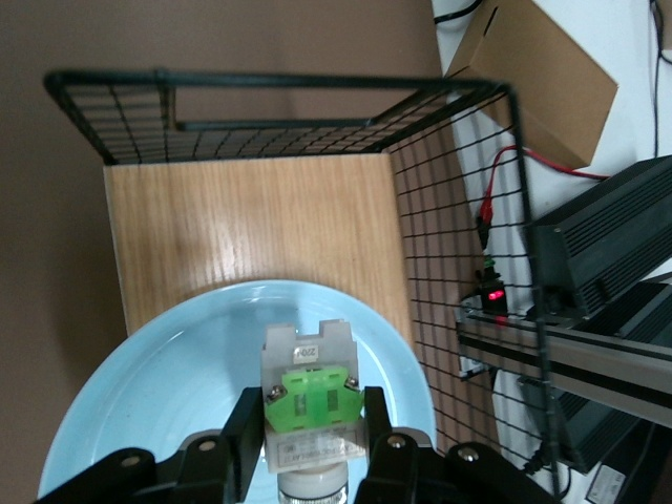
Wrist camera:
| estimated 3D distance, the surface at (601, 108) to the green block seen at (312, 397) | 0.527 m |
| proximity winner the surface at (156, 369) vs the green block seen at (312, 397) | the green block seen at (312, 397) |
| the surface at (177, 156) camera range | 0.203 m |
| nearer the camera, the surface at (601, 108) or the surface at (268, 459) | the surface at (268, 459) |
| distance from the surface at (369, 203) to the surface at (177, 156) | 0.106 m |
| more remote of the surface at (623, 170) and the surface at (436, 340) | the surface at (623, 170) |
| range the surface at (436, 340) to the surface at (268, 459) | 0.319 m |
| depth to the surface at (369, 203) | 0.237 m |
